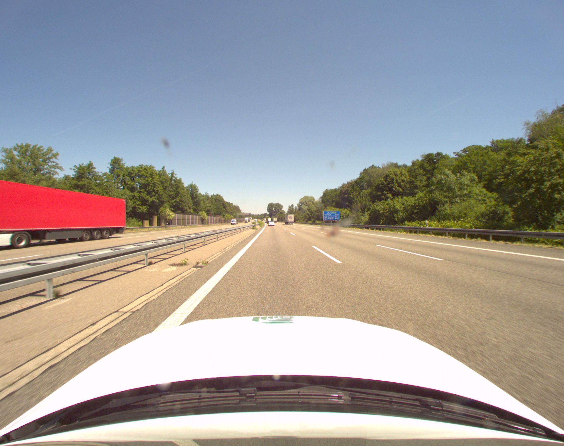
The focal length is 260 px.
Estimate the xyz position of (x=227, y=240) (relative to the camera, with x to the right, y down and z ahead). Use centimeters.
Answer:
(-432, 138, 1993)

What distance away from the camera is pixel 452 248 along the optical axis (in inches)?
507

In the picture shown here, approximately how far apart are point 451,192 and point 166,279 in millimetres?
30240

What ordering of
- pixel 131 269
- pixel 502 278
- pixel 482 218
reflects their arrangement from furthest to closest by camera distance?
pixel 482 218 > pixel 131 269 > pixel 502 278

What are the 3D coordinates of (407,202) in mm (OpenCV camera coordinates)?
(15858, -2544, 33686)

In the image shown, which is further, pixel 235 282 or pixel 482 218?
pixel 482 218

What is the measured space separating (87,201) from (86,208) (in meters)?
0.62

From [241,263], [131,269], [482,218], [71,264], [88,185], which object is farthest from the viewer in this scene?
[88,185]

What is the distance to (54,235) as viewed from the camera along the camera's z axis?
61.0 ft

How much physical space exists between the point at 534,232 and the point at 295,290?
49.4 ft

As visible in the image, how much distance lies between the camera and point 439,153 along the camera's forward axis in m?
55.5

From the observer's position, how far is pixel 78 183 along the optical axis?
133 ft

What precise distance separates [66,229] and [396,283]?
23.1m

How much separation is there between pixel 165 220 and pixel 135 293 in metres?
56.1

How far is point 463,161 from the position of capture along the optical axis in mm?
44794

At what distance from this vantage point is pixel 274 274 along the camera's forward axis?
7371 millimetres

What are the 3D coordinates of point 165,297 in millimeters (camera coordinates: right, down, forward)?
(-2374, 1486, 5127)

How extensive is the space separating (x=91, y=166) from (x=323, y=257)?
169 feet

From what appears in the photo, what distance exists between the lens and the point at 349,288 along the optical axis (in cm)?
580

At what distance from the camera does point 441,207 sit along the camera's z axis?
27.1 m

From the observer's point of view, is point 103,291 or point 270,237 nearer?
point 103,291

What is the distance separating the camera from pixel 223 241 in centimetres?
1987

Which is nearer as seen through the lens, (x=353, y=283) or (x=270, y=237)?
(x=353, y=283)
